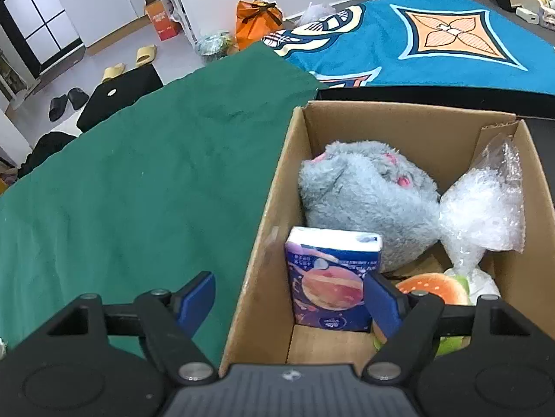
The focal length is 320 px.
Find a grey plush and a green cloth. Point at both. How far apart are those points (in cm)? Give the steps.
Grey plush: pixel (351, 189), depth ≈ 17.4 cm
Green cloth: pixel (156, 197), depth ≈ 32.1 cm
Gap across the image ≈ 17.4 cm
Depth gap = 32.1 − 17.4 = 14.7 cm
Straight-line distance = √(gap across the image² + depth gap²) = √(17.4² + 14.7²) = 22.8 cm
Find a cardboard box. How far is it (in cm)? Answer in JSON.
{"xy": [159, 5], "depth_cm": 148.6}
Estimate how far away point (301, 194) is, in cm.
19.0
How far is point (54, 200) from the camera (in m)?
0.365
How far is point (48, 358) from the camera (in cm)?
5.1
